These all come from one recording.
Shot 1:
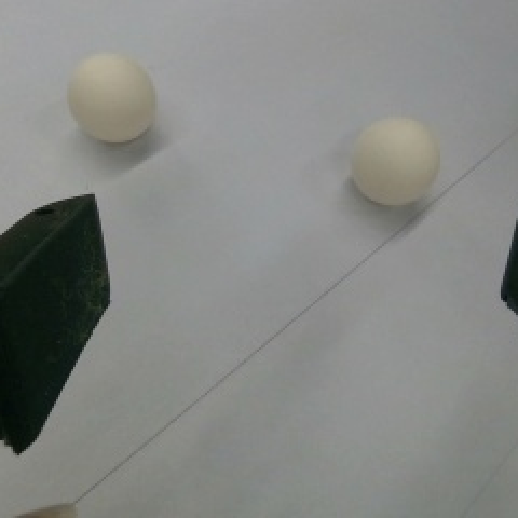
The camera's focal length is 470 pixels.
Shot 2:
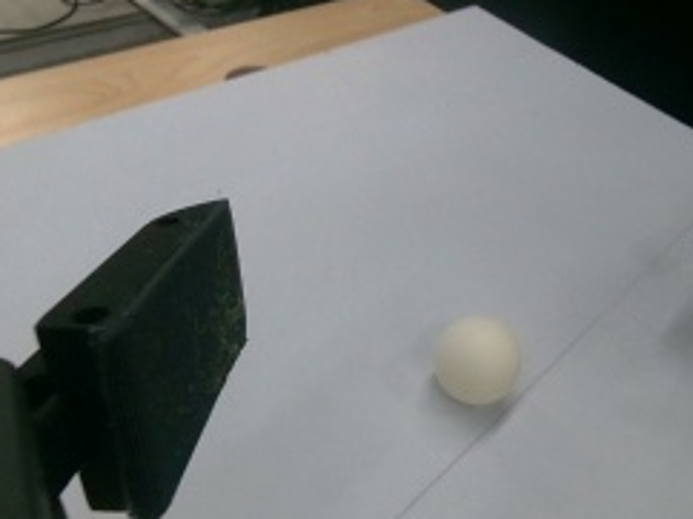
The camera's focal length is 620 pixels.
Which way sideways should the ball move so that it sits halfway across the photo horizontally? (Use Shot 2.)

left

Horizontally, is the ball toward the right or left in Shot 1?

left

